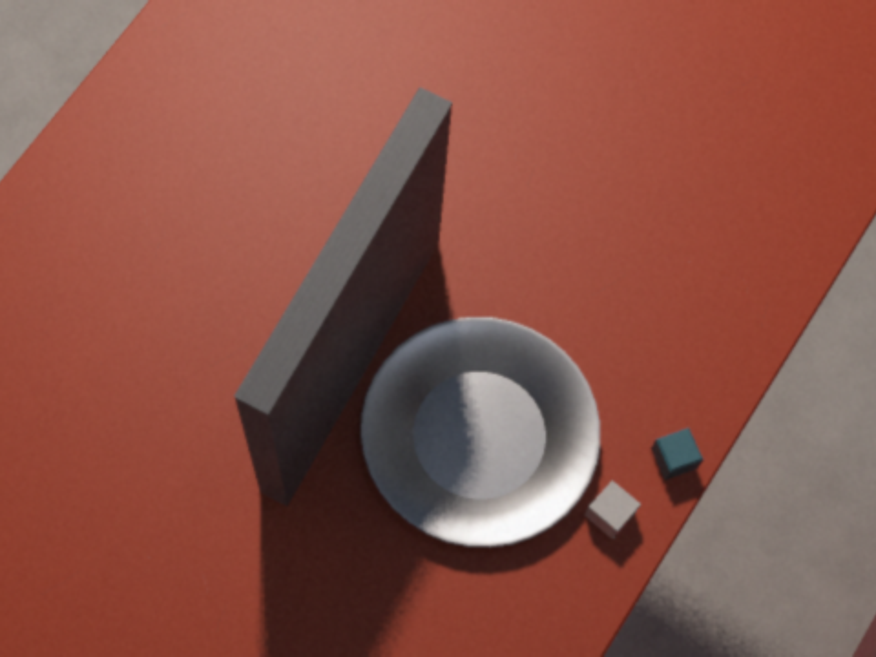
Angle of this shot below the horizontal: 70°
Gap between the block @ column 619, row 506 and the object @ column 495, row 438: 0.8 centimetres
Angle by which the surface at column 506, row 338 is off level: 21°
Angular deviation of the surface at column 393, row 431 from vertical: 67°
